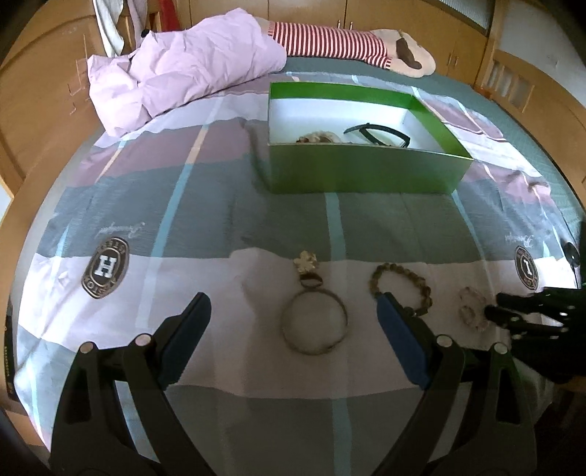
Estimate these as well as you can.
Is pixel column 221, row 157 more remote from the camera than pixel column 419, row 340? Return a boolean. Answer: true
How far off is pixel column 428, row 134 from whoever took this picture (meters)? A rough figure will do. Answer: approx. 0.31 m
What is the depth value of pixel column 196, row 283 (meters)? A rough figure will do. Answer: approx. 0.20 m
